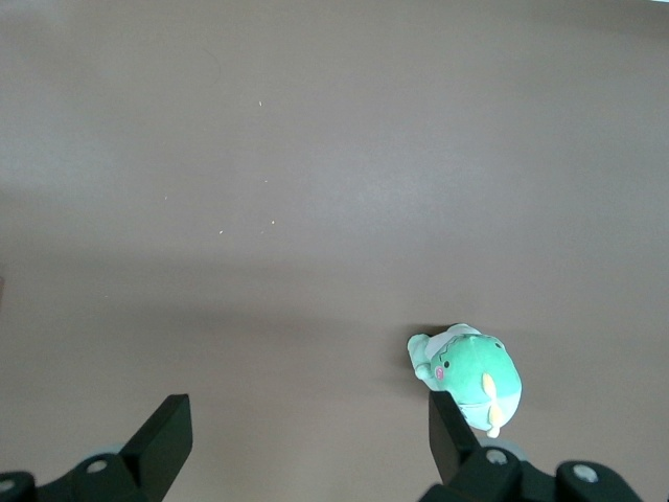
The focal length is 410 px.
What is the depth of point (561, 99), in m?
0.62
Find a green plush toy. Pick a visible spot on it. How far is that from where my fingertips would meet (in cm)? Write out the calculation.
Where the fingertips would meet: pixel (310, 400), depth: about 16.4 cm
Green plush toy: pixel (463, 361), depth: about 47.6 cm
Ahead = object depth - fingertip depth = 47.6 - 16.4 = 31.2 cm
Right of the fingertips: about 16.0 cm
Down from the fingertips: about 6.9 cm
Total distance = sqrt(ahead^2 + right^2 + down^2) = sqrt(31.2^2 + 16.0^2 + 6.9^2) = 35.7 cm
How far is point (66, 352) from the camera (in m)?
0.63
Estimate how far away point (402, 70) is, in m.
0.61
